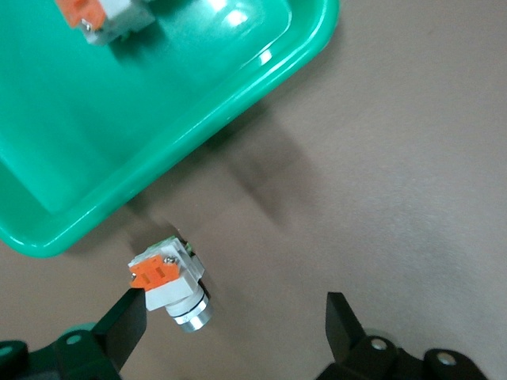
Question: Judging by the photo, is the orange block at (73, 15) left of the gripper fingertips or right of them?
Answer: left

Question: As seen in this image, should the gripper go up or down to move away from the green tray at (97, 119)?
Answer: down

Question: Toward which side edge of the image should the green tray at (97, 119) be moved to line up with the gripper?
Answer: right

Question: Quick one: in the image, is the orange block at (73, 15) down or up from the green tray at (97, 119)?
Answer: up

